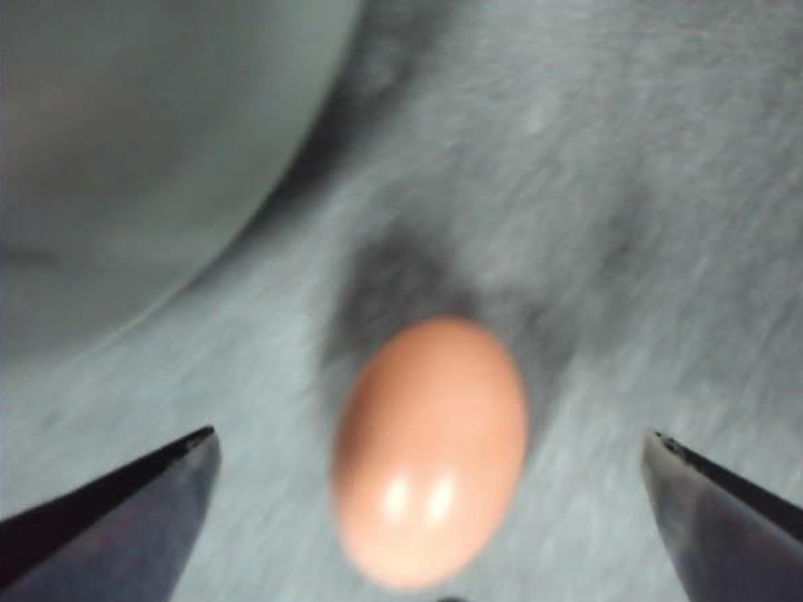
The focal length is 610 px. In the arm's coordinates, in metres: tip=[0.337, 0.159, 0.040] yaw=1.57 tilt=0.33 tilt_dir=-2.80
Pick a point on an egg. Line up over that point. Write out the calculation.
Egg: pixel (429, 451)
Going straight down, the gripper lands at: (443, 444)
Error right in the image ≈ -0.002 m
Error up in the image ≈ 0.001 m
Image right, in the arm's axes = (cos(yaw), sin(yaw)) = (cos(1.57), sin(1.57)) = (0.001, 1.000)
Image up, in the arm's axes = (-sin(yaw), cos(yaw)) = (-1.000, 0.001)
Move = error right · image right + error up · image up = -0.002 · (0.001, 1.000) + 0.001 · (-1.000, 0.001) = (-0.001, -0.002) m
Target = tip + move = (0.337, 0.159) + (-0.001, -0.002) = (0.336, 0.157) m
Length of the move = √((-0.001)² + (-0.002)²) = 0.002 m
Already lined up (within 0.02 m)? 0.002 < 0.02, so yes
